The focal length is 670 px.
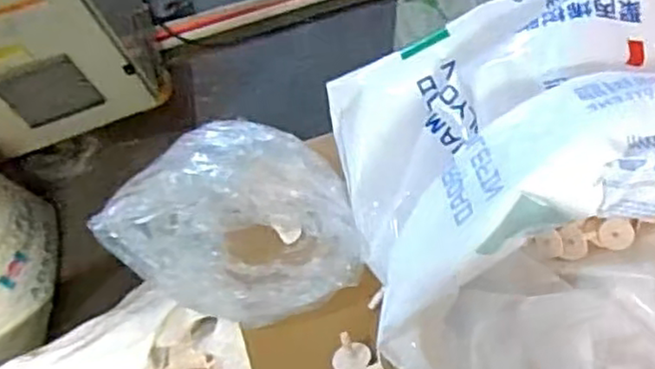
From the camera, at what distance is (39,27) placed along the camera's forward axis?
1.362 m

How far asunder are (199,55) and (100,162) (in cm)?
33.6

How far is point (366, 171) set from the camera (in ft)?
2.146

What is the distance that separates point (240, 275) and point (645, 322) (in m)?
0.369

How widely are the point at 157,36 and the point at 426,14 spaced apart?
0.755 metres

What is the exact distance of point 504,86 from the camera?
54.4cm

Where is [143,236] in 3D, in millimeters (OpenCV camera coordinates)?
(-151, 47, 655)

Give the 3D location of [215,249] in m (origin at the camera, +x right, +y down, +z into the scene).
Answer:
(-0.089, 0.057, 0.633)

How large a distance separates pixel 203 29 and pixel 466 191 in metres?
1.419

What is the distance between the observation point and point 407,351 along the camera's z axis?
497 mm

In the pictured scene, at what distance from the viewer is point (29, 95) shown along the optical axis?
1.435 metres

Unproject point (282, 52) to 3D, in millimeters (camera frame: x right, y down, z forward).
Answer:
(-90, -323, 1753)

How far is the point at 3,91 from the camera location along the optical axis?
1.410m

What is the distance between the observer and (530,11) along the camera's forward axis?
624mm

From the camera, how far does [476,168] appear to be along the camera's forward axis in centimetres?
48.9

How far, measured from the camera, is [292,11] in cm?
175.5
